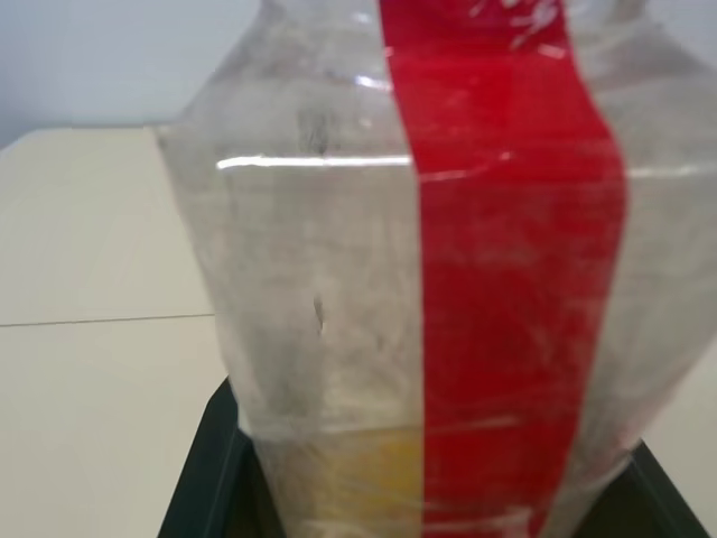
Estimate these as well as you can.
Assess if the surface at column 165, row 317 is at a larger distance from the camera than the surface at column 639, row 499. Yes.
Depth estimate for the surface at column 253, row 470, please. Give it in centimetres. 6.6 cm.
What's the camera depth reading for the surface at column 400, row 456, in centimetres? 7.9 cm.
Between the surface at column 276, row 494 and the surface at column 639, row 499, what's the distance, in centimetres? 5.5 cm.
What's the as-the-crow-flies distance from the surface at column 410, row 461 to the surface at column 165, row 317, in centimetres? 20.0 cm.
